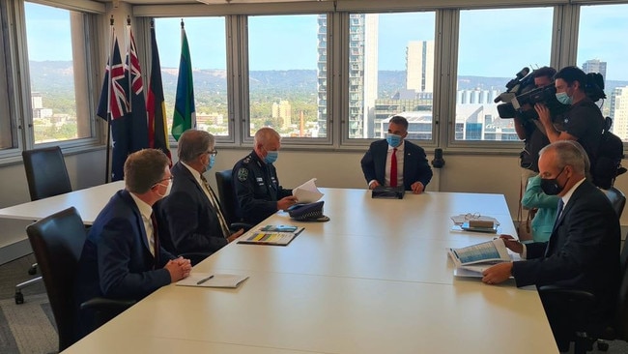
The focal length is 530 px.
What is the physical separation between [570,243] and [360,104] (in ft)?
13.2

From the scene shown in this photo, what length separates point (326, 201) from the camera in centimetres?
387

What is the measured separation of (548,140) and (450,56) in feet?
6.49

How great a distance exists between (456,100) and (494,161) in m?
0.78

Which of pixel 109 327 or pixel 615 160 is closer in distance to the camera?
pixel 109 327

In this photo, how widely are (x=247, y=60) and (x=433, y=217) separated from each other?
11.9 ft

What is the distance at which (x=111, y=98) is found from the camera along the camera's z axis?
18.0 ft

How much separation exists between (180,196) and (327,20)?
3.86 m

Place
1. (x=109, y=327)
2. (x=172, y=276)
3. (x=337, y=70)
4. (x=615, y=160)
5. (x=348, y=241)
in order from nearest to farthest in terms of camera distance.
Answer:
(x=109, y=327) < (x=172, y=276) < (x=348, y=241) < (x=615, y=160) < (x=337, y=70)

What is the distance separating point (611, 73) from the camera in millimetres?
5418

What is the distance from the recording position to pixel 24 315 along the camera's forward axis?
364cm

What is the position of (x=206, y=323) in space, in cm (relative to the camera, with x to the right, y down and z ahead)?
(-36, 48, 174)

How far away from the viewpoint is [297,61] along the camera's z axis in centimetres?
614

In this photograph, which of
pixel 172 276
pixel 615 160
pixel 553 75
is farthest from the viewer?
pixel 553 75

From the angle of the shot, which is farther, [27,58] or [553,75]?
[27,58]

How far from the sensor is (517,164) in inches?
220

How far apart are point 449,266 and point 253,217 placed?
1.62 metres

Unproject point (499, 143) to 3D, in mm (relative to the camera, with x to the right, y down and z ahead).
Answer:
(2006, -361, 5715)

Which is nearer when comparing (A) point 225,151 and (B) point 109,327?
(B) point 109,327

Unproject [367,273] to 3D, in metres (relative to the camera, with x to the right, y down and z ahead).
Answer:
(0.23, 0.41, 2.27)

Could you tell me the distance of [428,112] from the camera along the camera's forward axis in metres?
5.88

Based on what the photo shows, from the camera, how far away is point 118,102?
18.1ft

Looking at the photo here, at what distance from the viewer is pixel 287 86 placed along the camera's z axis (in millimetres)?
6223
